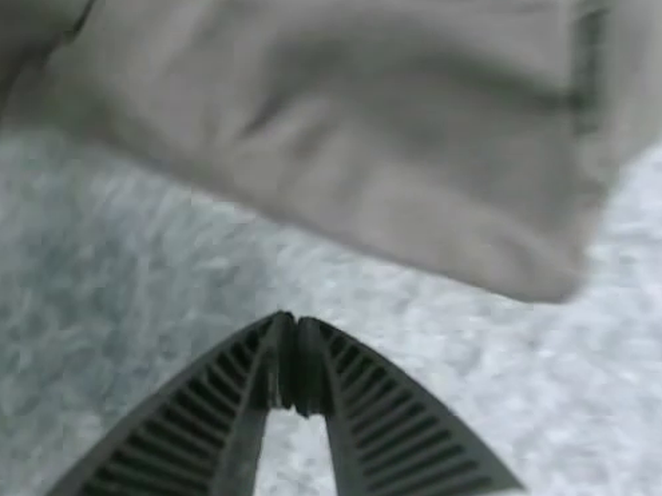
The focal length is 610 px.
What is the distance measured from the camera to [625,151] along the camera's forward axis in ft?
0.487

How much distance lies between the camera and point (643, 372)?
0.512 feet

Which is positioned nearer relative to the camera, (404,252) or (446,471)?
(446,471)

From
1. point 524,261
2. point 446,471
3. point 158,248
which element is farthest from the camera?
point 158,248

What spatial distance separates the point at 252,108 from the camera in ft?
0.484

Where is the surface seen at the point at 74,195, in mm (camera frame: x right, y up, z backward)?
(-69, 14, -167)

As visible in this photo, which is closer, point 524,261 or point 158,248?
point 524,261

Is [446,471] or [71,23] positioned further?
[71,23]

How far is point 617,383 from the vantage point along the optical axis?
0.511 ft

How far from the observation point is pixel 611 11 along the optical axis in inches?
5.91

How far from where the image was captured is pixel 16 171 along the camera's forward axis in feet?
0.553

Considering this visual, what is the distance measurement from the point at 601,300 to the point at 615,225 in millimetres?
21

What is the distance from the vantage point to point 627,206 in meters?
0.164

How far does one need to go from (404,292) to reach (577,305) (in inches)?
1.80

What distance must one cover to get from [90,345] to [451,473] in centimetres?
10.8

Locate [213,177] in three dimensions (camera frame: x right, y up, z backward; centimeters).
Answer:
(-3.0, 1.8, -15.4)

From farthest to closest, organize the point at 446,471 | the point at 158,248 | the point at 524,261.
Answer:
the point at 158,248 → the point at 524,261 → the point at 446,471

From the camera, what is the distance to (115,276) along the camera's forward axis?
0.535ft

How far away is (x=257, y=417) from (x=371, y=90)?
0.267 feet

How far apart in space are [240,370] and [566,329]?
91 mm

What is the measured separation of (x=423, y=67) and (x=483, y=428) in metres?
0.092

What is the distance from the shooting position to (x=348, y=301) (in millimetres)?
161

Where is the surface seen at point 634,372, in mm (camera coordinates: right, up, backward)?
(78, -32, -156)
